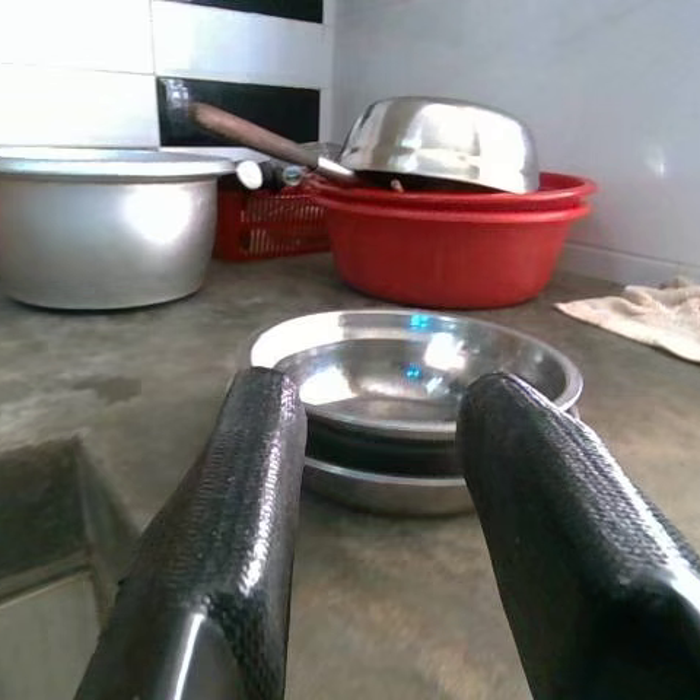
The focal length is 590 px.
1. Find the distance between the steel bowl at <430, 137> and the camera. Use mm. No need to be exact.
529 mm
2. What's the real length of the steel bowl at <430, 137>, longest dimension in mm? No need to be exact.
173 mm
